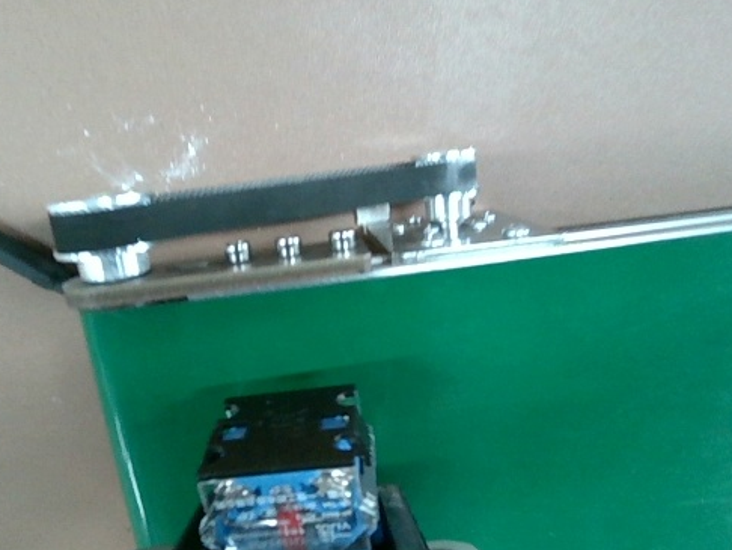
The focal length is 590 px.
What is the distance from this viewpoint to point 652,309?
0.170m

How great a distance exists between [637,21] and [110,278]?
0.666 feet

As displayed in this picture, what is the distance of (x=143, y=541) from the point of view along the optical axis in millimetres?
170

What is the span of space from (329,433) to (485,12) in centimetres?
16.0

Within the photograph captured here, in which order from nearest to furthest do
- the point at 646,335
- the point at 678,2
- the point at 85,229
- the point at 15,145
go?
the point at 85,229
the point at 646,335
the point at 15,145
the point at 678,2

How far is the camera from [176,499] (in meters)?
0.167

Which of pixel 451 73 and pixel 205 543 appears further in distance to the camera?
pixel 451 73

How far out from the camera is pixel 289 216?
0.162m

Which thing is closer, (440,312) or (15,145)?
(440,312)

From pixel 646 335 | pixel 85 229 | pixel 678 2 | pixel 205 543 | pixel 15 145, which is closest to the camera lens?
pixel 205 543

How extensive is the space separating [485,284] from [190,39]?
129 millimetres

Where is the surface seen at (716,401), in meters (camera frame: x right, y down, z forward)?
(0.107, 0.039, 0.180)

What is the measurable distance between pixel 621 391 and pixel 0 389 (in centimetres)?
22.0

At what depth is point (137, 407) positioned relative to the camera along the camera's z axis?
0.159 m

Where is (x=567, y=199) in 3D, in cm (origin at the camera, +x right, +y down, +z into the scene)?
(7.8, -2.9, 23.2)

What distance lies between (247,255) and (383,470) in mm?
74

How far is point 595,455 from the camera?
7.02 inches

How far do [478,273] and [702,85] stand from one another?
0.460ft

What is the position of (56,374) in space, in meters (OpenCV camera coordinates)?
(-0.119, 0.038, 0.218)

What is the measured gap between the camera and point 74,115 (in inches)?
7.79

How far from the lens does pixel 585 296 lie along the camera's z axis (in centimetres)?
16.6

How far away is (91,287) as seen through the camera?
5.90 inches

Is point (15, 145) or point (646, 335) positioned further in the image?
point (15, 145)
